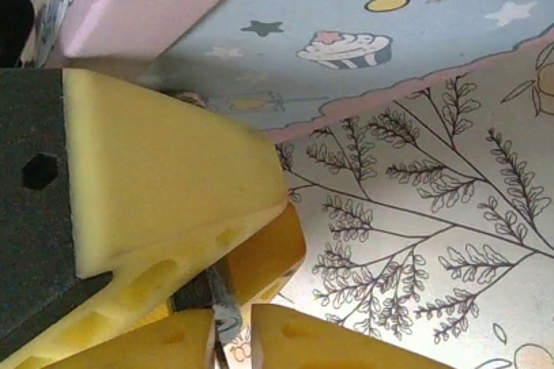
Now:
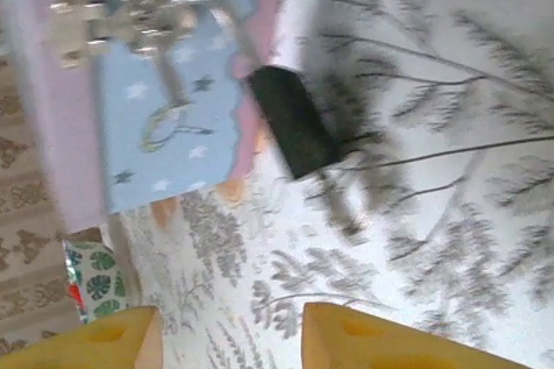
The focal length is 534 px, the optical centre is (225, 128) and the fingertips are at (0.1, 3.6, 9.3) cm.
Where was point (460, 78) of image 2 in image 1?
[466, 173]
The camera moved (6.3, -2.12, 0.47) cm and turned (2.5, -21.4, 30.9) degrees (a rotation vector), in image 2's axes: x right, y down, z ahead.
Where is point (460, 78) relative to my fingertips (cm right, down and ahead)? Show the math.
In image 1: (466, 173)
Lens distortion: small
Corrected for the turn = (466, 173) rotated by (-2.5, 21.4, -30.9) degrees = (751, -21)
Disparity in x = 751 − 460 = 291 px
Pixels from centre = 751 − 225 = 526 px
Depth = (focal length × move right − pixels from centre × move ahead) / disparity = (534 × 6.3 − 526 × 0.47) / 291 = (3364.2 − 247.22) / 291 = 3116.98 / 291 = 10.7 cm
Right of the camera = (x − centre x) × depth / focal length = (460 − 225) × 10.7 / 534 = 4.7 cm
Down from the camera = (y − centre y) × depth / focal length = (78 − 128) × 10.7 / 534 = -1.0 cm
From the fingertips = (right, down, depth) − fingertips = (4.7, -1.0, 10.7) − (0.1, 3.6, 9.3) = (4.6, -4.6, 1.4) cm
Between the fingers? no
